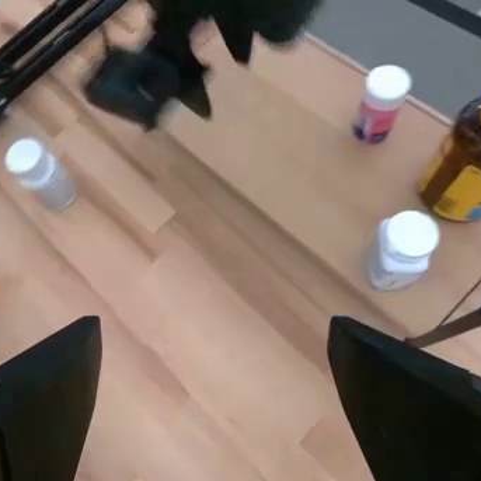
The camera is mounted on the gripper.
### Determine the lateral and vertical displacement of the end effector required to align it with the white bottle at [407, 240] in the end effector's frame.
right: 169 mm; down: 59 mm

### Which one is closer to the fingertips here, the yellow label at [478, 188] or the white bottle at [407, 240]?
white bottle

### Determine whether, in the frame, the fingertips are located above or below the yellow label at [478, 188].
below

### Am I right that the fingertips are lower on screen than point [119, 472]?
no

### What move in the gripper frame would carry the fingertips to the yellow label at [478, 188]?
right: 236 mm; down: 24 mm; forward: 270 mm

